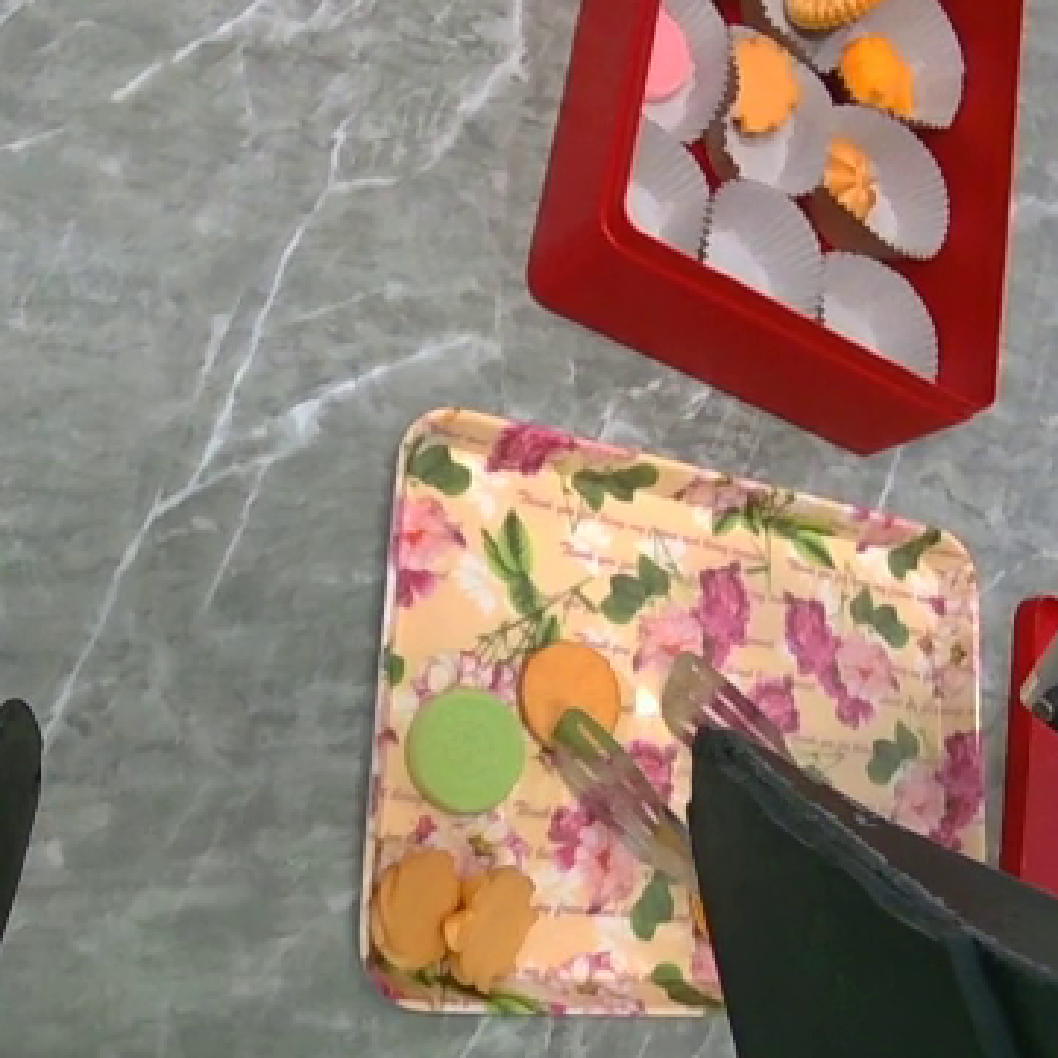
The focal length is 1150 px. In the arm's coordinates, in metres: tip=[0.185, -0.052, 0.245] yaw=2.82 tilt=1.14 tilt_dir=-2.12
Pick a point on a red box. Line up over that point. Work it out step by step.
Red box: at (602, 276)
Where the gripper would land: (57, 803)
Gap right in the image ~ 0.179 m
Gap up in the image ~ 0.201 m
Image right, in the arm's axes = (cos(yaw), sin(yaw)) = (cos(2.82), sin(2.82)) = (-0.949, 0.316)
Image up, in the arm's axes = (-sin(yaw), cos(yaw)) = (-0.316, -0.949)
Move = gap right * image right + gap up * image up = 0.179 * (-0.949, 0.316) + 0.201 * (-0.316, -0.949) = (-0.233, -0.134) m
New position = tip + move = (0.185, -0.052) + (-0.233, -0.134) = (-0.048, -0.186) m
Distance to move = sqrt((-0.233)**2 + (-0.134)**2) = 0.269 m
Lined up before the move (within 0.02 m)? 0.269 >= 0.02, so no
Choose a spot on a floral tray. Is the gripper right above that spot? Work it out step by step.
Floral tray: at (537, 534)
Where the gripper would land: (57, 803)
Gap right in the image ~ 0.171 m
Gap up in the image ~ 0.107 m
Image right, in the arm's axes = (cos(yaw), sin(yaw)) = (cos(2.82), sin(2.82)) = (-0.949, 0.316)
Image up, in the arm's axes = (-sin(yaw), cos(yaw)) = (-0.316, -0.949)
Move = gap right * image right + gap up * image up = 0.171 * (-0.949, 0.316) + 0.107 * (-0.316, -0.949) = (-0.196, -0.048) m
New position = tip + move = (0.185, -0.052) + (-0.196, -0.048) = (-0.011, -0.100) m
Distance to move = sqrt((-0.196)**2 + (-0.048)**2) = 0.202 m
Lined up (within 0.02 m)? 0.202 >= 0.02, so no
